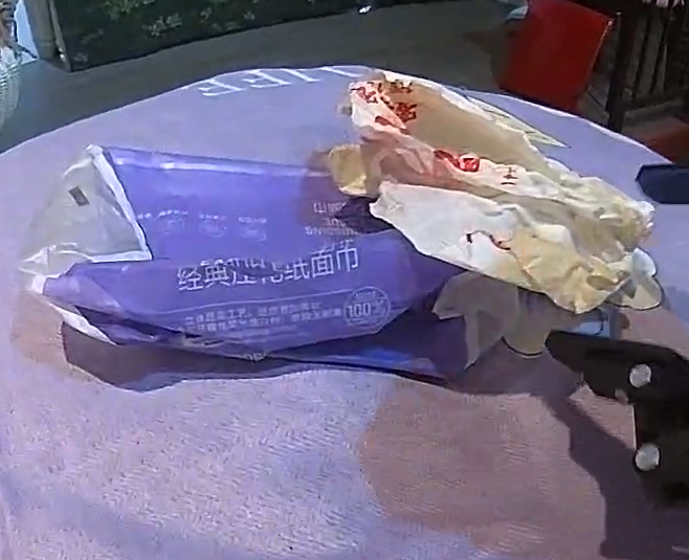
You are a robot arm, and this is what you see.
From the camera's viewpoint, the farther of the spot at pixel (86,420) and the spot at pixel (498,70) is the spot at pixel (498,70).
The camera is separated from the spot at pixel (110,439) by 0.194 meters.
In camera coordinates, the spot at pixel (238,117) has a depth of 0.340 meters.
